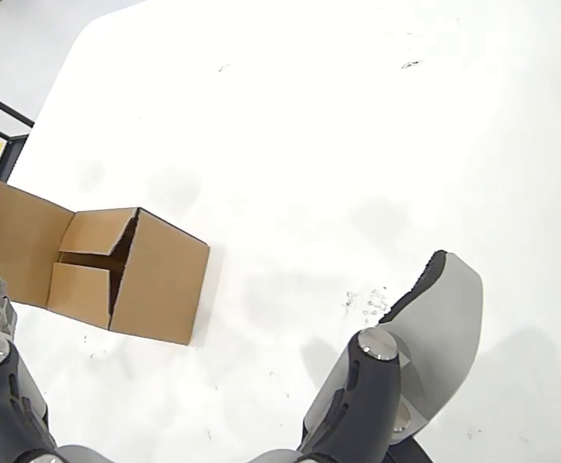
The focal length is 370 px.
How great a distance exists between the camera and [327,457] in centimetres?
6.5

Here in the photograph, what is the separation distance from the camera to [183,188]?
0.345 m

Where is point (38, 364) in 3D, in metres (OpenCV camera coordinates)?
(-0.264, 0.148, 0.359)

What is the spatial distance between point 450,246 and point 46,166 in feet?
1.699

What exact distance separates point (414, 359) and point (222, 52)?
37.9 centimetres

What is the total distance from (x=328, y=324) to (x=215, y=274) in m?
0.099

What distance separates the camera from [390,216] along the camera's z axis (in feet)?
0.822

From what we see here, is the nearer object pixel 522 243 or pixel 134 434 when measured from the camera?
pixel 522 243

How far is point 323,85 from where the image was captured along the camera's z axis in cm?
30.9

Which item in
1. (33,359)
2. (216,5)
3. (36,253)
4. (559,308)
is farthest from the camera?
(216,5)

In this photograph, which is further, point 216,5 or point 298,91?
point 216,5

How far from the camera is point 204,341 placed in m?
0.279

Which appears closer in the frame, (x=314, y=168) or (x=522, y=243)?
(x=522, y=243)

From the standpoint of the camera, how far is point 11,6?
3.033 m

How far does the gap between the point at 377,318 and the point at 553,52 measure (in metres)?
0.187

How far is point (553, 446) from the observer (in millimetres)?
180

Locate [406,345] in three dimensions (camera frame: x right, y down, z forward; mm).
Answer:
(26, 24, 85)

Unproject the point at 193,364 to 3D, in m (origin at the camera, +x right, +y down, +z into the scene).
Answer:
(-0.068, 0.102, 0.276)

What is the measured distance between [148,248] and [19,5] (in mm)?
4083

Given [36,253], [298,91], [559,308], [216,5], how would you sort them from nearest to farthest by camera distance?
[559,308]
[36,253]
[298,91]
[216,5]

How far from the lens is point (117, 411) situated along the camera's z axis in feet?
0.958

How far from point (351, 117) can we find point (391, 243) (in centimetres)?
10.1

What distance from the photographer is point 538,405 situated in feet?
0.617
